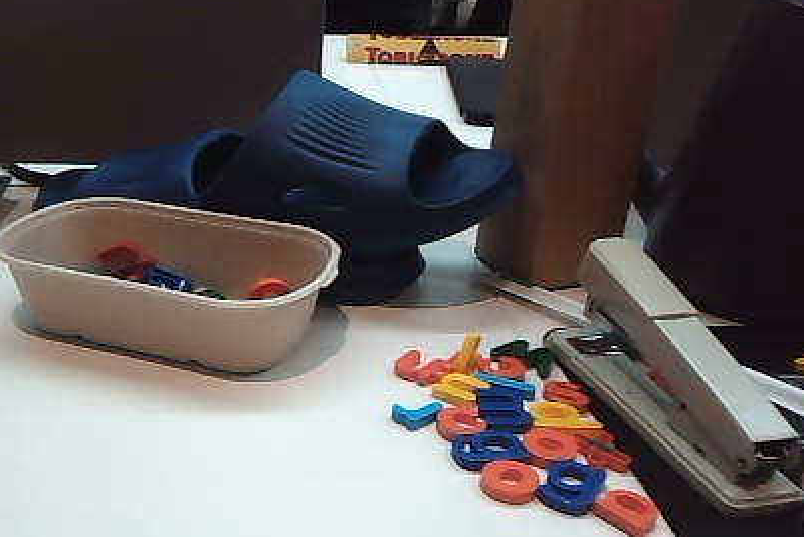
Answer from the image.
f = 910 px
**Right or left: which way would the stapler need to move to be horizontally centred in the frame?**
left

**Is the stapler less broad than 22 millimeters?**
nope

